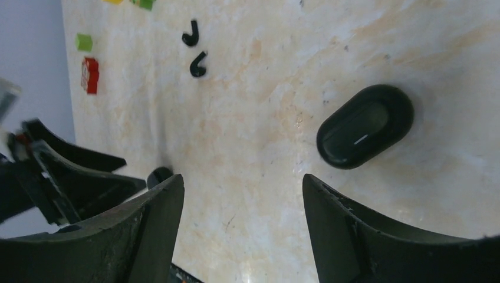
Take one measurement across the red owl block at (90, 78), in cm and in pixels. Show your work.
Real size ≈ 7.6 cm
Edge pixels: (90, 57), (90, 94)
Apparent size = 94 - 57 = 37 px
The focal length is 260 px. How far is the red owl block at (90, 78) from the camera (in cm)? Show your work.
Depth = focal length * real size / apparent size = 260 * 7.6 / 37 = 53.4 cm
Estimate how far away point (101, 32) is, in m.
0.50
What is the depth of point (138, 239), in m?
0.09
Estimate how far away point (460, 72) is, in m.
0.14
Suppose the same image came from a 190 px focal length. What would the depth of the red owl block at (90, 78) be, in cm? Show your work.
Depth = focal length * real size / apparent size = 190 * 7.6 / 37 = 39.0 cm
